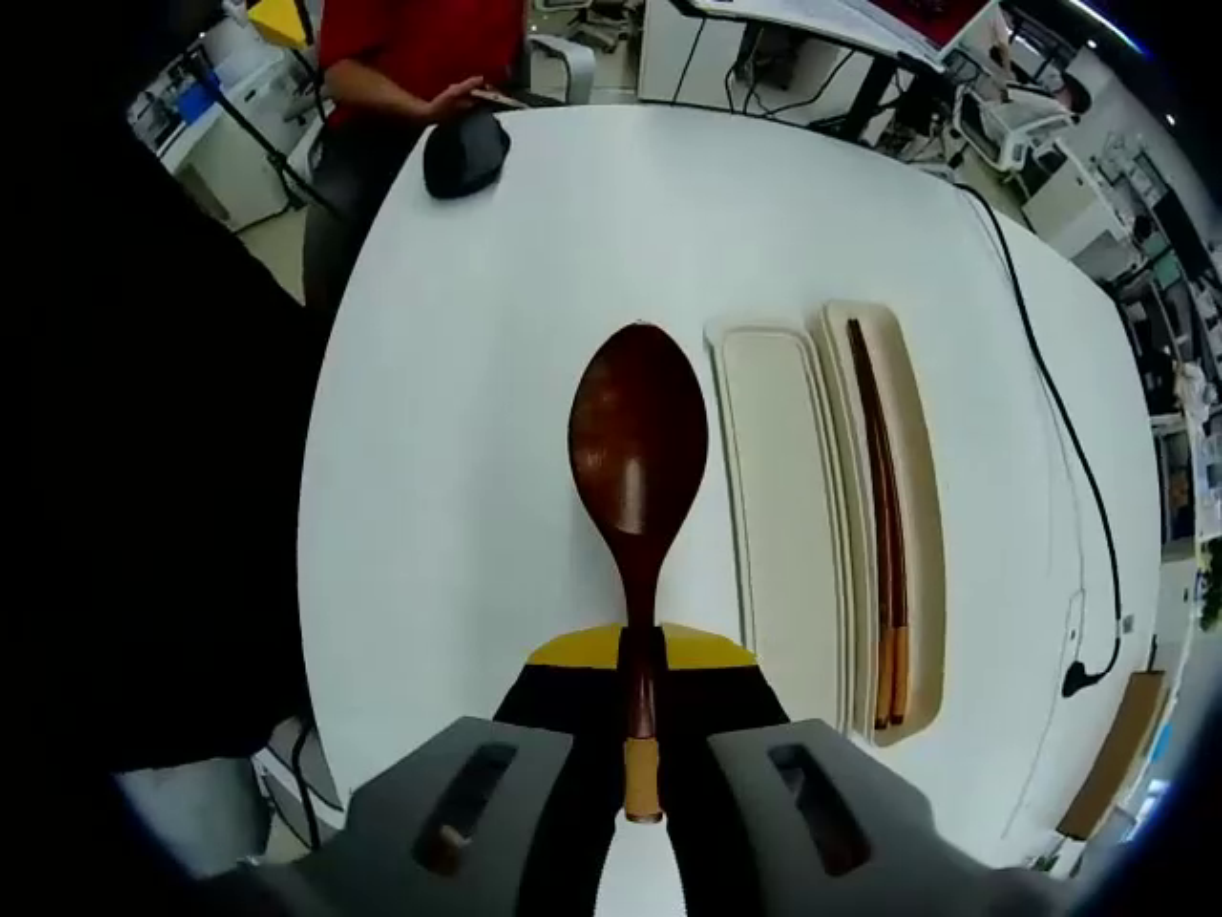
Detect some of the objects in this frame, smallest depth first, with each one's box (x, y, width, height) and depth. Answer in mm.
- brown wooden chopstick: [848, 319, 61, 411]; 151 mm
- beige case lid: [706, 319, 149, 411]; 185 mm
- black computer mouse: [422, 111, 88, 88]; 203 mm

